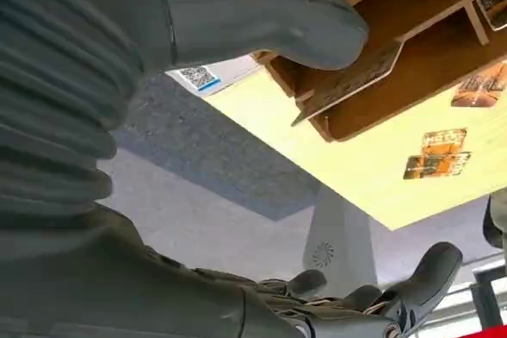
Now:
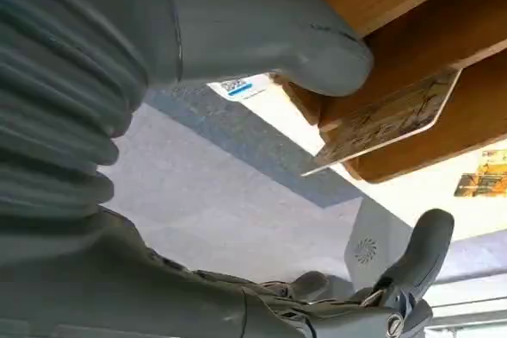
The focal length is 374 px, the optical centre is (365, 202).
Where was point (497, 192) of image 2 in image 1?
[440, 172]
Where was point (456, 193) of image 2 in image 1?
[405, 176]
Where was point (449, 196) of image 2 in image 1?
[400, 179]
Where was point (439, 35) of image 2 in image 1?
[384, 19]
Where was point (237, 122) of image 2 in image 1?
[179, 140]
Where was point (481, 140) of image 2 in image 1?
[422, 96]
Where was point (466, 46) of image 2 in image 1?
[404, 25]
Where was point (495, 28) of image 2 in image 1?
[424, 11]
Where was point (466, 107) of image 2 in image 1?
[409, 74]
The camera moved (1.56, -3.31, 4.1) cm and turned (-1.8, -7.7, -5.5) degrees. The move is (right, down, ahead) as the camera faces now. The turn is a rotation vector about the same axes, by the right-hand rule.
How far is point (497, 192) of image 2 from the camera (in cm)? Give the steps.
In image 1: (440, 172)
Lens distortion: small
With the camera's turn undone = (440, 172) rotated by (1.8, 7.7, 5.5) degrees = (498, 169)
Disparity in y = 169 − 192 = -23 px
Pixels from centre = 169 − 202 = -33 px
Depth = (focal length × move down − pixels from centre × move ahead) ÷ disparity = (374 × (-3.31) − (-33) × 4.1) ÷ (-23) = (-1237.94 − (-135.3)) ÷ (-23) = -1102.64 ÷ (-23) = 47.9 cm
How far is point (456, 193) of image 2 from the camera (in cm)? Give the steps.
In image 1: (405, 176)
Lens distortion: small
With the camera's turn undone = (405, 176) rotated by (1.8, 7.7, 5.5) degrees = (460, 170)
Disparity in y = 170 − 193 = -23 px
Pixels from centre = 170 − 202 = -32 px
Depth = (focal length × move down − pixels from centre × move ahead) ÷ disparity = (374 × (-3.31) − (-32) × 4.1) ÷ (-23) = (-1237.94 − (-131.2)) ÷ (-23) = -1106.74 ÷ (-23) = 48.1 cm
